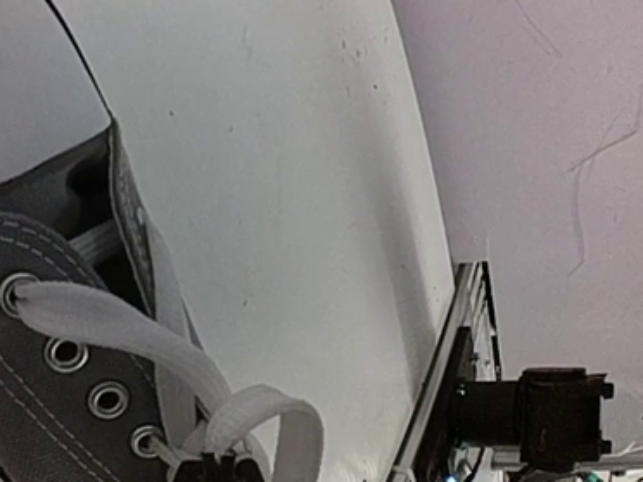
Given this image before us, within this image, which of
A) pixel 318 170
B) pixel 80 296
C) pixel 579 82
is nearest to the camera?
pixel 80 296

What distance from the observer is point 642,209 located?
573 millimetres

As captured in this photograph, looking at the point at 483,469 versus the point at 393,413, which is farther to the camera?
the point at 483,469

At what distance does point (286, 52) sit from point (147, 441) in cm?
24.6

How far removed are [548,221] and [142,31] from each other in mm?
521

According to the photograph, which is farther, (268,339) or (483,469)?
(483,469)

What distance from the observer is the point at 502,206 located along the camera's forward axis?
0.624m

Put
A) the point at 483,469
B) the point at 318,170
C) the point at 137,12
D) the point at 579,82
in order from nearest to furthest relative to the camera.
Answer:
1. the point at 137,12
2. the point at 318,170
3. the point at 579,82
4. the point at 483,469

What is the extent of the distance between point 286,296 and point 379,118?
205 mm

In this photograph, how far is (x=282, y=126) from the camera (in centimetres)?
30.4

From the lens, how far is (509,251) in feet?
2.131

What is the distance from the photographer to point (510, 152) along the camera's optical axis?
1.939 feet

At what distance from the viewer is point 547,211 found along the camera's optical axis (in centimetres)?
61.1

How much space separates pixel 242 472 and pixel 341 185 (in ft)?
0.959

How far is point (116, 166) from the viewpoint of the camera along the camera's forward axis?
13.4cm

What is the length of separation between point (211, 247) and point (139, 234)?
10.2cm

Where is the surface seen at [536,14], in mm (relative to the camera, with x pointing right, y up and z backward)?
(214, 210, -515)

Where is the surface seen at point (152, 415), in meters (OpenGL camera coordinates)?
(-0.036, -0.039, -0.122)

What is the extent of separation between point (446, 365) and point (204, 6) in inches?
16.16

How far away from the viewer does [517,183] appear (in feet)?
1.984

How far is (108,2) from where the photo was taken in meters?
0.190

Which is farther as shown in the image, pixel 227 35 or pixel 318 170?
pixel 318 170

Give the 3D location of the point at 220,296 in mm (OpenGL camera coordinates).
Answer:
(-42, -23, -244)
